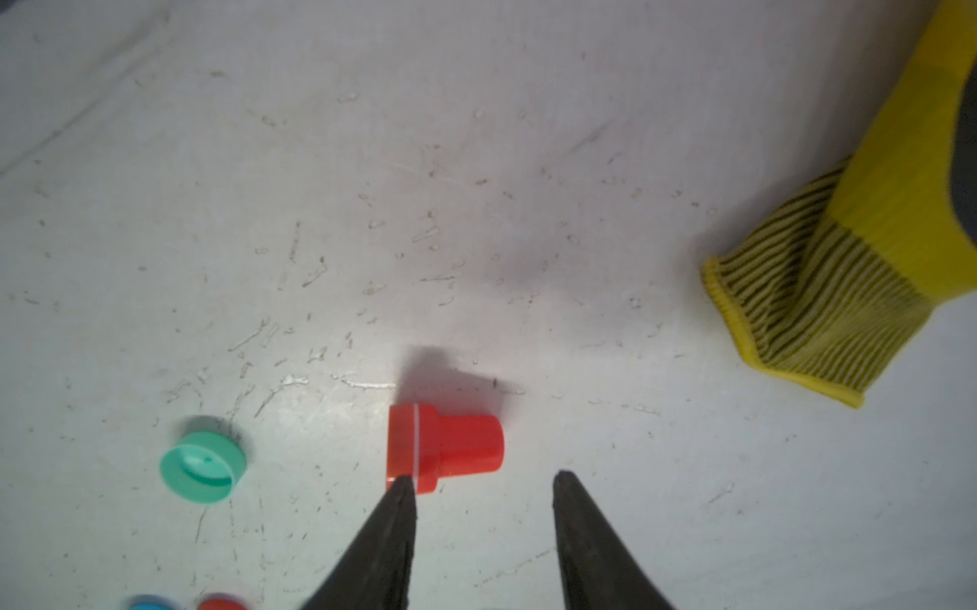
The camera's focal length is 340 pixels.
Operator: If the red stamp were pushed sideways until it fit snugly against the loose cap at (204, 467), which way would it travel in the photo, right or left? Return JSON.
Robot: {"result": "left"}
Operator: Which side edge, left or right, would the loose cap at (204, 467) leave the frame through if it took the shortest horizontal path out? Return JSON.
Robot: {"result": "left"}
